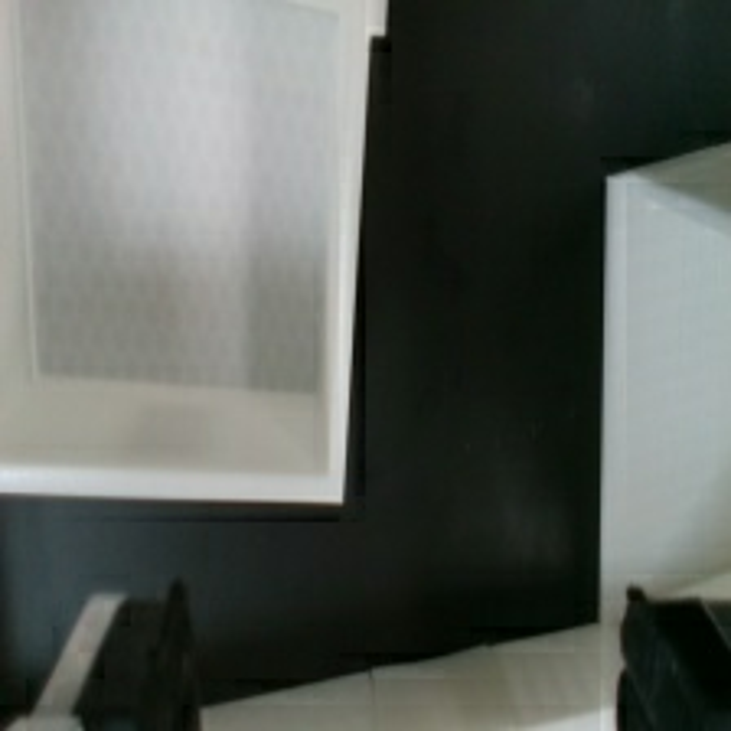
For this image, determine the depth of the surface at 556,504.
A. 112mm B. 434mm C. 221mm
C

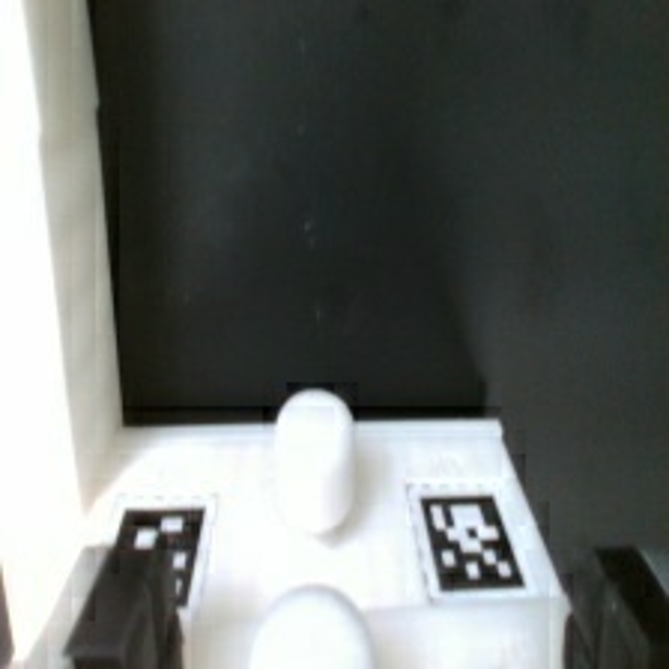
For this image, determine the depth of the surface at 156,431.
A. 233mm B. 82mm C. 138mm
C

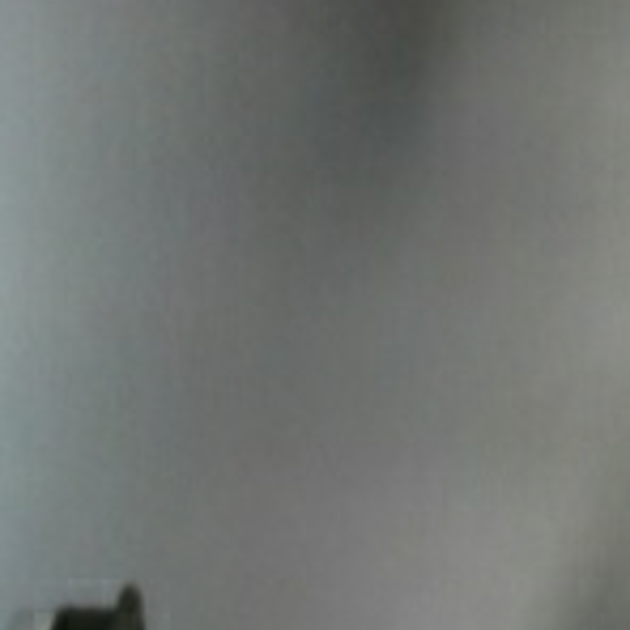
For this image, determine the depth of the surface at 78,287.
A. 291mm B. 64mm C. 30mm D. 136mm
D

